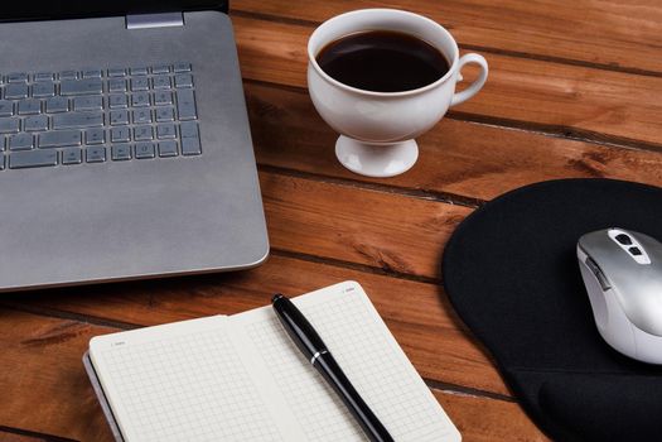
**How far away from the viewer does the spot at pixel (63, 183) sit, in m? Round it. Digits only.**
0.96

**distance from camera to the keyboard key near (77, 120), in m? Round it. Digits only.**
1.00

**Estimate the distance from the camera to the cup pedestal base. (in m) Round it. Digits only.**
1.02

